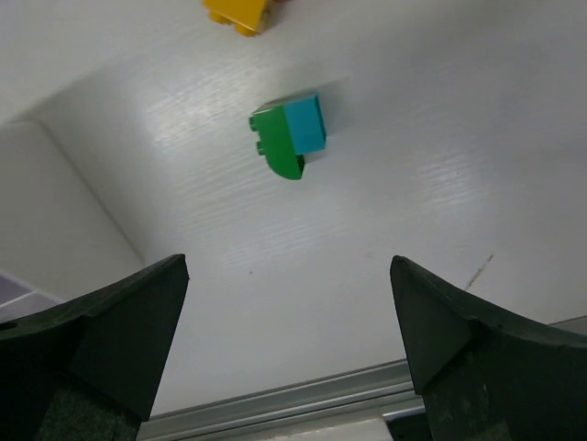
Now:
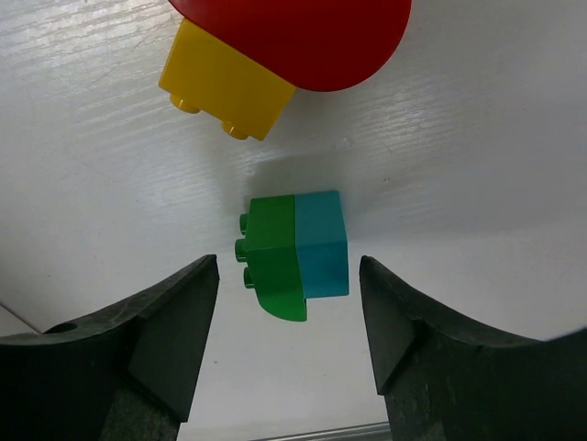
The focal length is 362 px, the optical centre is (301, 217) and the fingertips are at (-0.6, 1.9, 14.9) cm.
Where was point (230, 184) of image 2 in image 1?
[250, 94]
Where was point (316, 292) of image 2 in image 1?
[304, 147]
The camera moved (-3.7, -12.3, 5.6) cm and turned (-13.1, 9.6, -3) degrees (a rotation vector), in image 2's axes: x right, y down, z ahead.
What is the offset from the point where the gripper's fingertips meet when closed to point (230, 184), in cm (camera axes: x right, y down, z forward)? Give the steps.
In image 1: (250, 94)
Lens distortion: small
With the camera's turn undone = (250, 94) rotated by (13.1, -9.6, 3) degrees = (186, -21)
Shift in y = -21 - 184 = -205 px
Pixels from centre = -21 - 217 = -238 px
Depth = (focal length * move down - pixels from centre * move ahead) / shift = (362 * (-12.3) - (-238) * 5.6) / (-205) = (-4452.6 - (-1332.8)) / (-205) = -3119.8 / (-205) = 15.2 cm
Right of the camera = (x - centre x) * depth / focal length = (230 - 301) * 15.2 / 362 = -3.0 cm
Down from the camera = (y - centre y) * depth / focal length = (184 - 217) * 15.2 / 362 = -1.4 cm
Offset = (right, down, depth) - fingertips = (-3.0, -1.4, 15.2) - (-0.6, 1.9, 14.9) = (-2.4, -3.3, 0.3) cm
Between the fingers? no
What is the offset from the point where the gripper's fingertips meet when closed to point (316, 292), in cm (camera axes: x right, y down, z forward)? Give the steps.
In image 1: (304, 147)
Lens distortion: small
With the camera's turn undone = (304, 147) rotated by (13.1, -9.6, 3) degrees = (247, 52)
Shift in y = 52 - 292 = -240 px
Pixels from centre = 52 - 217 = -165 px
Depth = (focal length * move down - pixels from centre * move ahead) / shift = (362 * (-12.3) - (-165) * 5.6) / (-240) = (-4452.6 - (-924)) / (-240) = -3528.6 / (-240) = 14.7 cm
Right of the camera = (x - centre x) * depth / focal length = (316 - 301) * 14.7 / 362 = 0.6 cm
Down from the camera = (y - centre y) * depth / focal length = (292 - 217) * 14.7 / 362 = 3.0 cm
Offset = (right, down, depth) - fingertips = (0.6, 3.0, 14.7) - (-0.6, 1.9, 14.9) = (1.2, 1.1, -0.2) cm
Between the fingers? yes
